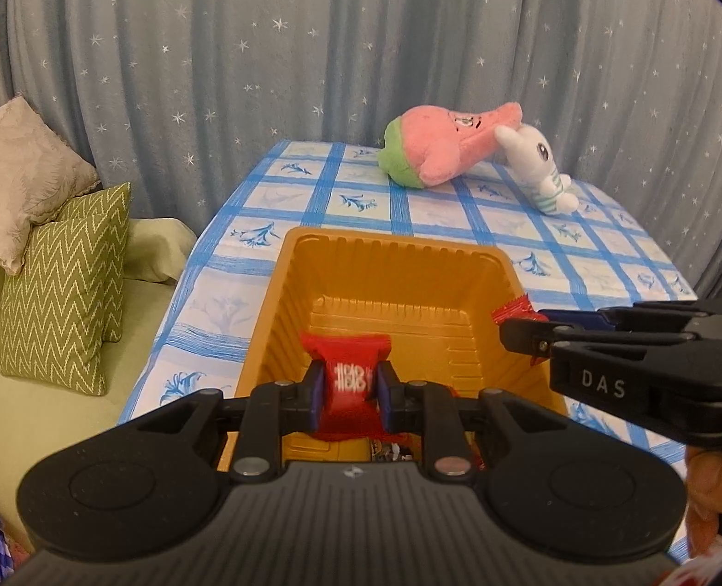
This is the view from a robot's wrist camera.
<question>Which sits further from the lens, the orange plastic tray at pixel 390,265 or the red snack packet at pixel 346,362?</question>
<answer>The orange plastic tray.</answer>
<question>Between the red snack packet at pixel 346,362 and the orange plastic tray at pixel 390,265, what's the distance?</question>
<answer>18.9 cm.</answer>
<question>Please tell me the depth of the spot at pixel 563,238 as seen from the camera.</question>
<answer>48.1 cm.</answer>
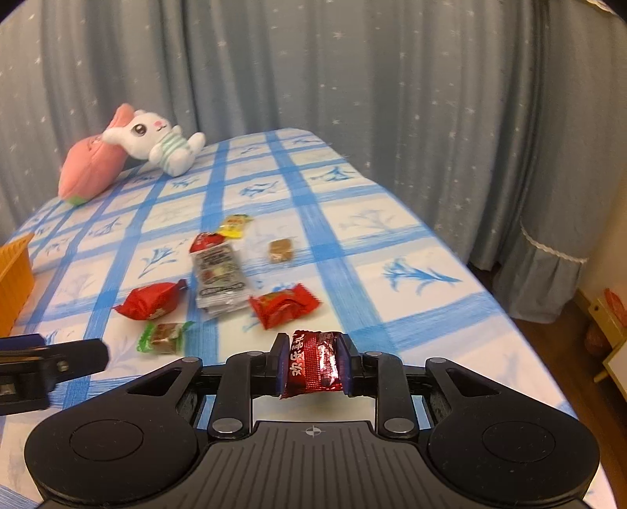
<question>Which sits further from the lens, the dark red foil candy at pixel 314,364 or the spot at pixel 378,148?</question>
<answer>The spot at pixel 378,148.</answer>
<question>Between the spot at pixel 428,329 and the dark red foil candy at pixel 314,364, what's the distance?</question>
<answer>10.9 cm.</answer>
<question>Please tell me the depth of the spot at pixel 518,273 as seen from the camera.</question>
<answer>100.9 cm.</answer>
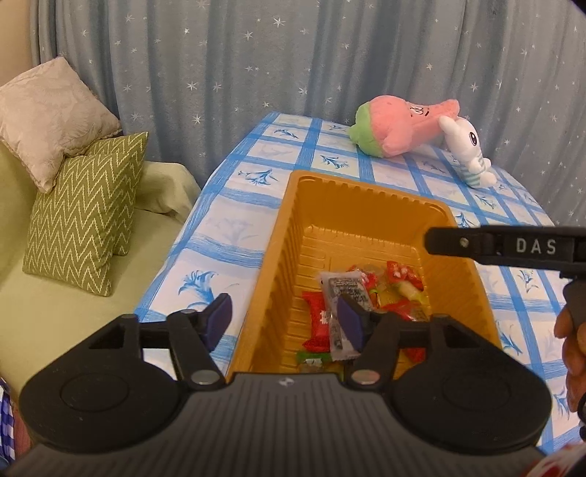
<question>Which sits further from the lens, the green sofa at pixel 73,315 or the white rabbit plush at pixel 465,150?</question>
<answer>The green sofa.</answer>
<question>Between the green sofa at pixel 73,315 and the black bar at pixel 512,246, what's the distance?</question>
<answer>81.7 cm.</answer>
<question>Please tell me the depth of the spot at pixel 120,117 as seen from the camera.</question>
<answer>80.1 cm.</answer>
